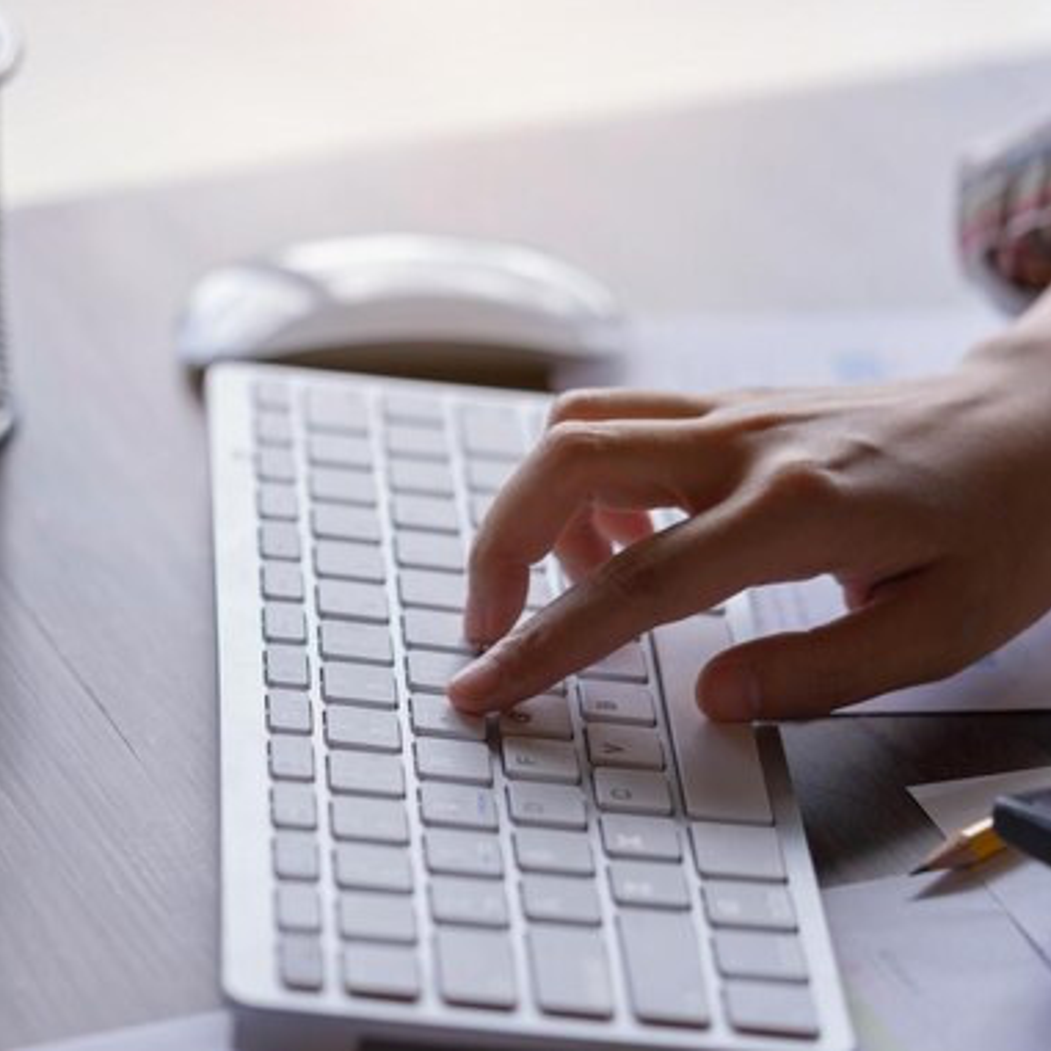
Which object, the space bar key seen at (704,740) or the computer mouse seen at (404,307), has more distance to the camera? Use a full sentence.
Comparing the space bar key seen at (704,740) with the computer mouse seen at (404,307), the object at greater depth is the computer mouse.
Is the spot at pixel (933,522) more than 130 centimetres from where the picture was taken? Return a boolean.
False
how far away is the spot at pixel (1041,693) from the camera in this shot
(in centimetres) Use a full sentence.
From the lens, the spot at pixel (1041,693) is about 85.9 centimetres away.
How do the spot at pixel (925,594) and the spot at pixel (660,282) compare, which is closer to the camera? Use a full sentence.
Between the spot at pixel (660,282) and the spot at pixel (925,594), the nearer to the camera turns out to be the spot at pixel (925,594).
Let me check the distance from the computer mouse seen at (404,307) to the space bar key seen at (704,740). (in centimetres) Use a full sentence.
Measured point to point, the computer mouse seen at (404,307) and the space bar key seen at (704,740) are 22.1 centimetres apart.
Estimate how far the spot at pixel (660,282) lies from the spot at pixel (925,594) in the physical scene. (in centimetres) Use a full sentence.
Measured point to point, the spot at pixel (925,594) and the spot at pixel (660,282) are 24.4 centimetres apart.
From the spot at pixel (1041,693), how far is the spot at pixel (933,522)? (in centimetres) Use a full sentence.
The distance separating the spot at pixel (1041,693) and the spot at pixel (933,522) is roughly 5.0 centimetres.
